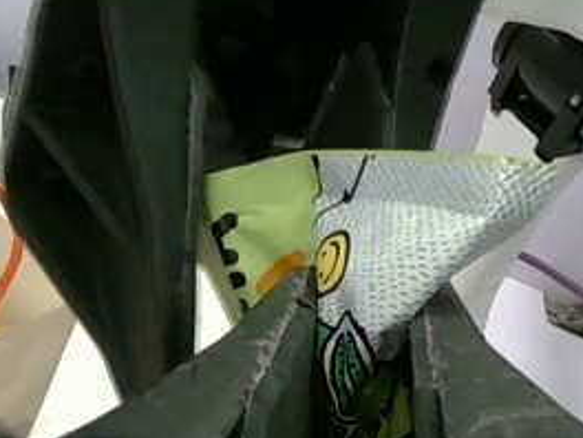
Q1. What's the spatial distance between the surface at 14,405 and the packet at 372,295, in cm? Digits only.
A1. 32.6

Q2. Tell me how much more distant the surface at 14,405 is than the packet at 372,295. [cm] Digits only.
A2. 28.7

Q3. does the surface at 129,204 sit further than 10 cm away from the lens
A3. Yes.

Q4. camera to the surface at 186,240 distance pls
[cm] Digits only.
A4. 16.1

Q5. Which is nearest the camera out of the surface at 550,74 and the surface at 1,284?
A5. surface at 1,284

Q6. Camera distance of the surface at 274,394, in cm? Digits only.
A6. 9.5

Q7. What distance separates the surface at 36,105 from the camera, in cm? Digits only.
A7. 19.0

